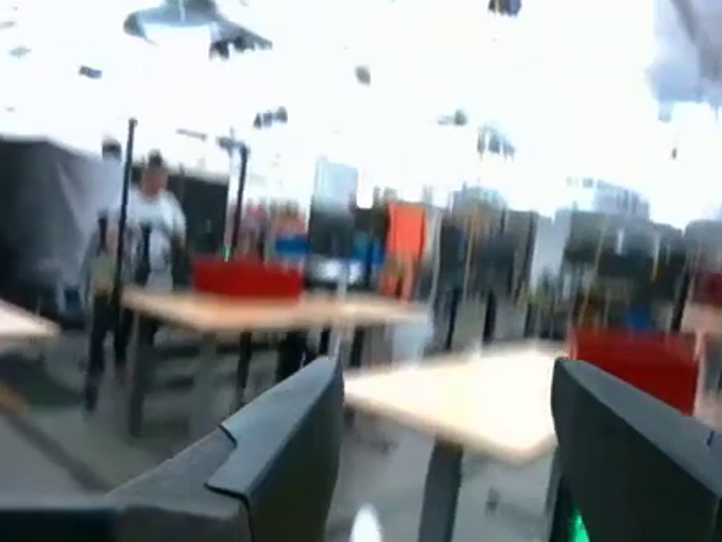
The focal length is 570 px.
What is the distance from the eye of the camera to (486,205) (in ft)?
16.306

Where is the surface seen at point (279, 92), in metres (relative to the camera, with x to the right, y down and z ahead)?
(-0.658, -1.467, 4.809)

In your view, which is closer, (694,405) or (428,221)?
(694,405)

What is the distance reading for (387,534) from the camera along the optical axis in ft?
8.918

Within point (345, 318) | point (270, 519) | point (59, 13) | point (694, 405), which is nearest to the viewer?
point (270, 519)

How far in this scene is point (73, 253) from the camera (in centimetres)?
444.3

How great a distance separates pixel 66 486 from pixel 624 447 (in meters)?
3.266

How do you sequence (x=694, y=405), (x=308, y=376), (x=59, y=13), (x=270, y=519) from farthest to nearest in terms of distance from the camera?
(x=59, y=13) → (x=694, y=405) → (x=308, y=376) → (x=270, y=519)

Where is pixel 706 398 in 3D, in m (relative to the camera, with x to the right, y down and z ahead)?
(1.365, 0.500, 2.132)

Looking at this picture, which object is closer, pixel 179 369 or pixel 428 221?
pixel 179 369

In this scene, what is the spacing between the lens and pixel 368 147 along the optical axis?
501.9 cm

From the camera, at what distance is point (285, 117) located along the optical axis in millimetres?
4886

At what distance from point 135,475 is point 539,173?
382.6 cm

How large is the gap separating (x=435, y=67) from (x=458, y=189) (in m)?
1.032

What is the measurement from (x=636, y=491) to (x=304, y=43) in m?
5.000

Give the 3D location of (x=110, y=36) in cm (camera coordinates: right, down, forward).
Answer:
(-182.9, -172.1, 436.2)

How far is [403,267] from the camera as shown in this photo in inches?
194.01

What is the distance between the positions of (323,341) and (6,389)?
86.96 inches

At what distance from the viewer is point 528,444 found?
152.4 centimetres

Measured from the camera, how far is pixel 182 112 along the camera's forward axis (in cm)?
467.7

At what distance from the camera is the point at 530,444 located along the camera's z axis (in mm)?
1526

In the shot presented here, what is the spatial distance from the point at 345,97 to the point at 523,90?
1509 millimetres

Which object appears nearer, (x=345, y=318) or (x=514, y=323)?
(x=345, y=318)
